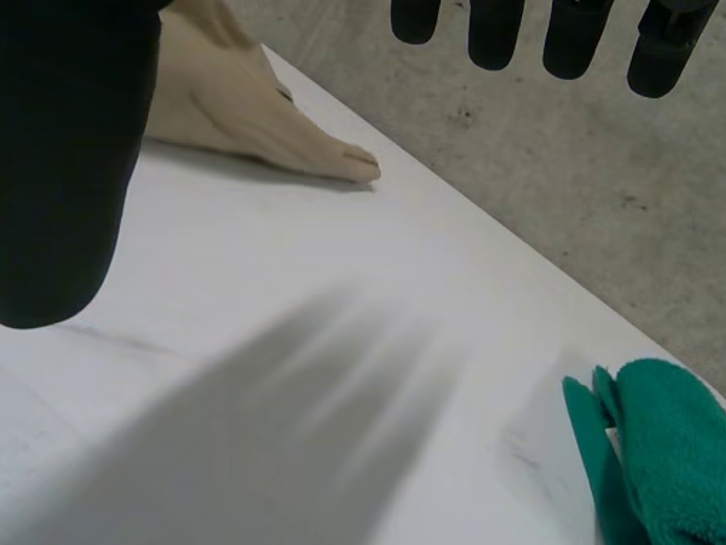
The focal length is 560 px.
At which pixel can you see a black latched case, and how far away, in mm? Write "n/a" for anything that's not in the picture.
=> n/a
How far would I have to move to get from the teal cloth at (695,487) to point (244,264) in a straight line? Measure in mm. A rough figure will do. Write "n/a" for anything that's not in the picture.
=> 246 mm
